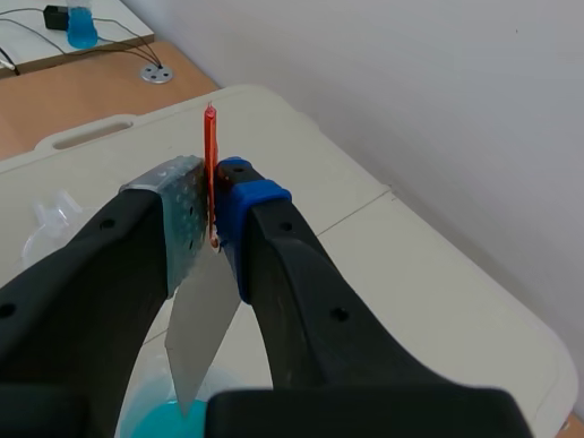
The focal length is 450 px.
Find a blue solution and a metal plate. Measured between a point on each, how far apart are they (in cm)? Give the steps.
Blue solution: pixel (82, 29), depth ≈ 102.9 cm
Metal plate: pixel (152, 75), depth ≈ 102.3 cm
Gap in the image plane ≈ 19.8 cm
Depth gap = 102.9 - 102.3 = 0.6 cm
Distance = √(gap in the image plane² + depth gap²) = √(19.8² + 0.6²) = 19.8 cm
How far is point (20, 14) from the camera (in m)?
1.085
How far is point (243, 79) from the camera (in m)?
0.959
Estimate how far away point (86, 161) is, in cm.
52.3
